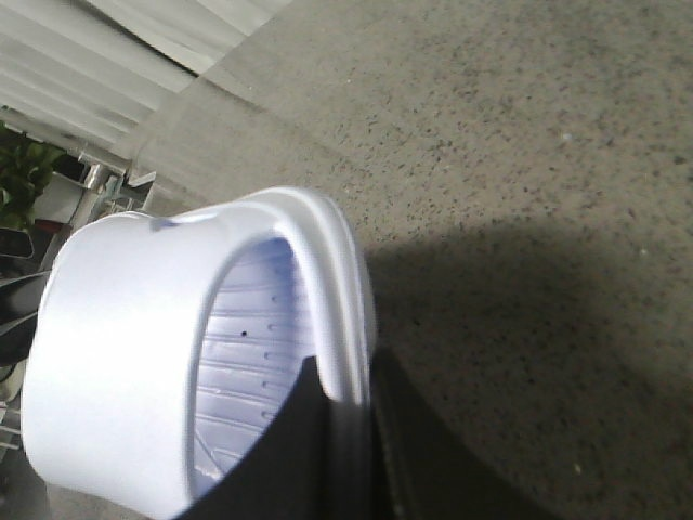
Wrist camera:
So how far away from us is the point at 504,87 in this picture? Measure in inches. roughly 10.4 in
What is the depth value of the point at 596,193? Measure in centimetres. roughly 19.7 cm
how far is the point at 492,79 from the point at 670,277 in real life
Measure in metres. roughly 0.147 m
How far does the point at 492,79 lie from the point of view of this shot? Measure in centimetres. roughly 27.3 cm
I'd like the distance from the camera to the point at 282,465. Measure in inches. roughly 2.9 in
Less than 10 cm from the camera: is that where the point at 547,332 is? no
